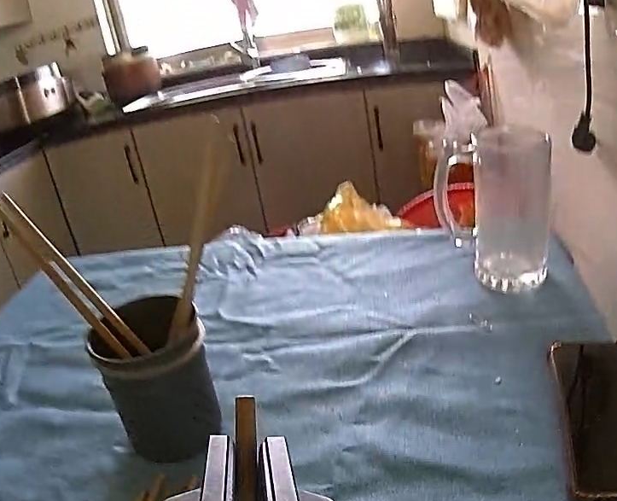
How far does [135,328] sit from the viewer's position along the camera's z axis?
1.207ft

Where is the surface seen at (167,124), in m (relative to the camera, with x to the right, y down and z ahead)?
(-0.428, -0.402, 1.565)

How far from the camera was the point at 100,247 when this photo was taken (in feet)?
5.908

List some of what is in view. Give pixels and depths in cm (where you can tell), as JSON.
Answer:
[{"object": "black phone", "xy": [610, 422], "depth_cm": 32.0}, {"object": "glass mug", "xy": [506, 212]}]

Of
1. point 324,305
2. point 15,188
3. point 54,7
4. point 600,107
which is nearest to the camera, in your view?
point 324,305

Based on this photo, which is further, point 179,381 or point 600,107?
point 600,107

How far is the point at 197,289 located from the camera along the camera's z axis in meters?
0.587

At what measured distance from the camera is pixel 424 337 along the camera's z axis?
0.455 meters

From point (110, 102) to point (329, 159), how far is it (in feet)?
3.180

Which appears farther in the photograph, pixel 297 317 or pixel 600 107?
pixel 600 107

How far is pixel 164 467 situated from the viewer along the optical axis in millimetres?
349

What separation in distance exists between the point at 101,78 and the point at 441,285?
1971mm

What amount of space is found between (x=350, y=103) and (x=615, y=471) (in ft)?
4.373

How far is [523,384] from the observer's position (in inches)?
15.15

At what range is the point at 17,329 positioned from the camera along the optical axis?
0.558 metres

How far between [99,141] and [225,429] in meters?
1.461

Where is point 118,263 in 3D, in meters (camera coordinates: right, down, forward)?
(-0.258, 0.014, 0.682)

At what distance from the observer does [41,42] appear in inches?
77.84
